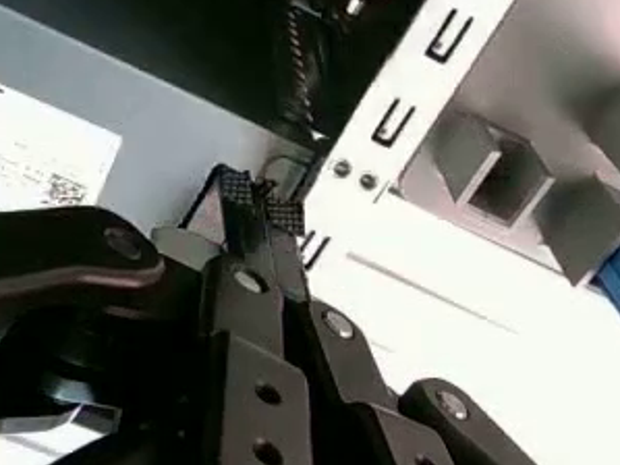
The camera's distance to the spot at pixel (222, 241) comes out to 5.6 in.
For the spot at pixel (326, 339) versus the spot at pixel (403, 451), closer to the camera is the spot at pixel (403, 451).
The camera sees the spot at pixel (592, 329) at a depth of 17.4 in.
The camera's distance to the spot at pixel (513, 289) is greater than its distance to the spot at pixel (137, 245) by 12.2 in.
The spot at pixel (415, 397) lies at a distance from the spot at pixel (513, 289) of about 12.5 in.
